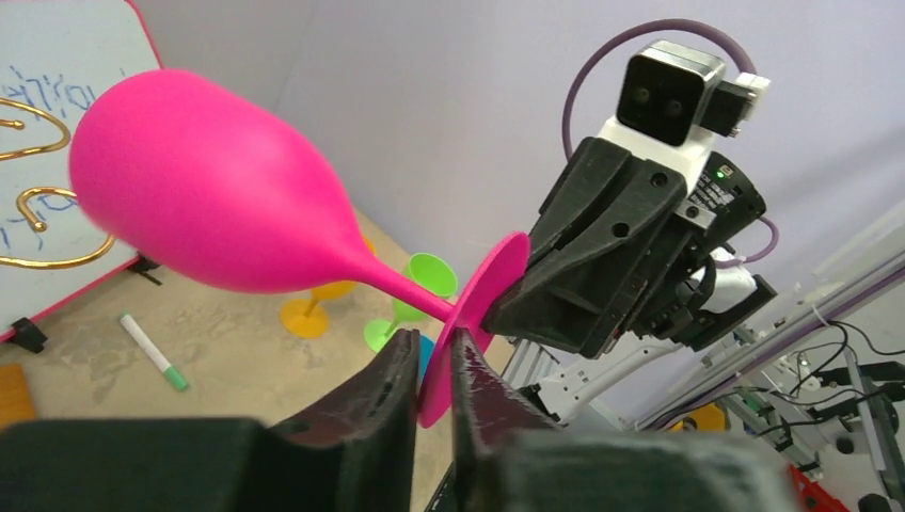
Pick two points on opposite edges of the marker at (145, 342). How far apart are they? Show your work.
Actual span: about 11.9 cm
Opposite edges: (123, 316), (185, 390)
Apparent span = sqrt((185 - 123)^2 + (390 - 316)^2) = 97 px
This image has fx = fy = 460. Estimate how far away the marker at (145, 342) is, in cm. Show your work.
Distance = focal length * actual span / apparent span = 460 * 11.9 / 97 = 56.4 cm
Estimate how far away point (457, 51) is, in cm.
81.5
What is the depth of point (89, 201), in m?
0.160
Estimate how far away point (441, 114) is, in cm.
86.8
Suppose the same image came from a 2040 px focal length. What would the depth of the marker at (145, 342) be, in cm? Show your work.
Distance = focal length * actual span / apparent span = 2040 * 11.9 / 97 = 250.3 cm
